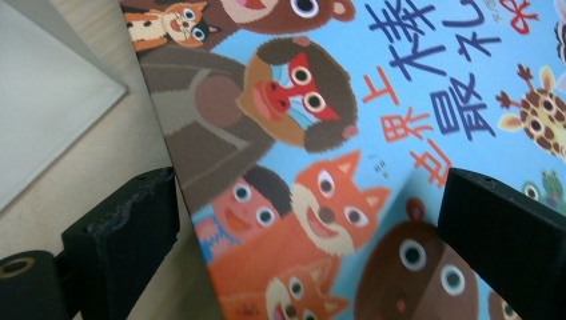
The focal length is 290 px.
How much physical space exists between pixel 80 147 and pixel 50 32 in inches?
1.99

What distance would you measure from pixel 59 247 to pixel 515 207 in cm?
14.0

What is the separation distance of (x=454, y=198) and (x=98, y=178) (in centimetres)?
12.5

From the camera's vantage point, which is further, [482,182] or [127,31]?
[127,31]

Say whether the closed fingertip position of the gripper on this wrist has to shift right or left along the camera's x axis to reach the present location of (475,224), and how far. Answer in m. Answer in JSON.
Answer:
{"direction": "right", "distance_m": 0.043}

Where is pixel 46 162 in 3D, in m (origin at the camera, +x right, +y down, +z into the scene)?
(-0.089, 0.001, 0.108)

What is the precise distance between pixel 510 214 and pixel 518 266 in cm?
1.2

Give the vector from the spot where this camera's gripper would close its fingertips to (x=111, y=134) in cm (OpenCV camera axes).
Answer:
(-7.9, -1.8, 0.3)

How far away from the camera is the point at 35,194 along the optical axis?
10.5 cm

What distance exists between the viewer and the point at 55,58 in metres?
0.117

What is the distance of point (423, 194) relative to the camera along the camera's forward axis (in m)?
0.095

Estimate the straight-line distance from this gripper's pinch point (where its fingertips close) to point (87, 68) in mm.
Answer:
101

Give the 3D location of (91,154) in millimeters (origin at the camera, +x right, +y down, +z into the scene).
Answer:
(-75, -2, 113)

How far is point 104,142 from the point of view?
11.5cm

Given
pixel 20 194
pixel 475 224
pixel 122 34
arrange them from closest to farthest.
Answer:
pixel 475 224 → pixel 20 194 → pixel 122 34

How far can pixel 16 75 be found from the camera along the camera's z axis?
112mm

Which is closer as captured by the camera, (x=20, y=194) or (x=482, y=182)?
(x=482, y=182)

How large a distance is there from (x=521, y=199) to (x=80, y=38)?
0.512ft

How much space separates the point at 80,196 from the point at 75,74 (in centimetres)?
5.1

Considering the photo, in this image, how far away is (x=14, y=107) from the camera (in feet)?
0.357

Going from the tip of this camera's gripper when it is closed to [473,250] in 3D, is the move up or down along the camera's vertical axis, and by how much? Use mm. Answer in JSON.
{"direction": "down", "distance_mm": 17}

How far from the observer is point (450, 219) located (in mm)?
87

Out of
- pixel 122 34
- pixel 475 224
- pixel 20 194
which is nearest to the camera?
pixel 475 224

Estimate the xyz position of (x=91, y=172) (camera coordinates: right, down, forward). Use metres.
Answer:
(-0.074, 0.005, 0.111)

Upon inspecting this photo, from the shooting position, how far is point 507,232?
2.71 inches

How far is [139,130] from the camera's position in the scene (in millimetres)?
119
